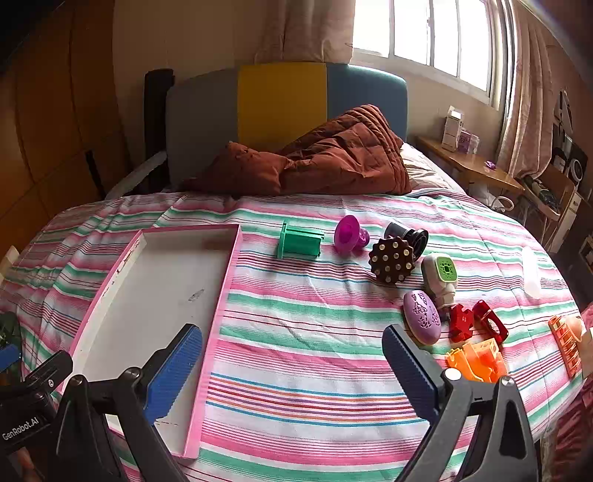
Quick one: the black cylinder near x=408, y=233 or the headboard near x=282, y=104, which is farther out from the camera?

The headboard.

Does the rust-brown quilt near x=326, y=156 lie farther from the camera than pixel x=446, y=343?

Yes.

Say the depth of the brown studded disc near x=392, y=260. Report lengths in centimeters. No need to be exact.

Roughly 28 cm.

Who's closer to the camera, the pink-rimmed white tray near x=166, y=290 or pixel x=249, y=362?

Pixel x=249, y=362.

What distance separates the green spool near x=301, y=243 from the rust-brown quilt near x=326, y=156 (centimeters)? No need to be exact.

Roughly 25 cm.

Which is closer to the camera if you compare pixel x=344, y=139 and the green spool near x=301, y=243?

The green spool near x=301, y=243.

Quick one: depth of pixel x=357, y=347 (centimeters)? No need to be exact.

Roughly 22 cm.

